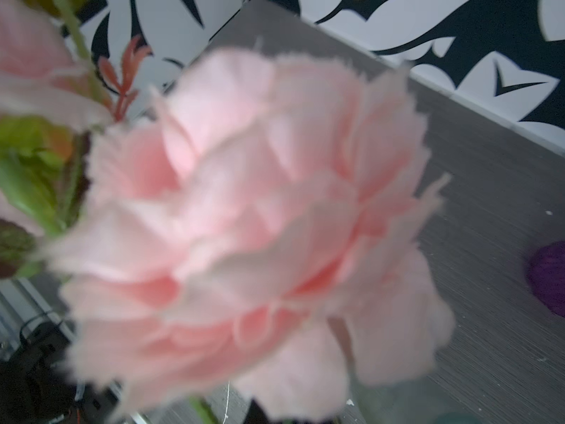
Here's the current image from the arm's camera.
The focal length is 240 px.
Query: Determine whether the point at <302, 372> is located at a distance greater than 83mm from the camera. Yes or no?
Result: no
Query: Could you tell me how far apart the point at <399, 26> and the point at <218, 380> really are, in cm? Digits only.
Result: 59.9
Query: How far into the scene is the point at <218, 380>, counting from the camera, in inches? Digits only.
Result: 2.5
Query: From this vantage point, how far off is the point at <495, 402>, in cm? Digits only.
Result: 31.5
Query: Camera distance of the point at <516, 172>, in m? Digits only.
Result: 0.407
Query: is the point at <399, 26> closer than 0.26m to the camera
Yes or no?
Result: no
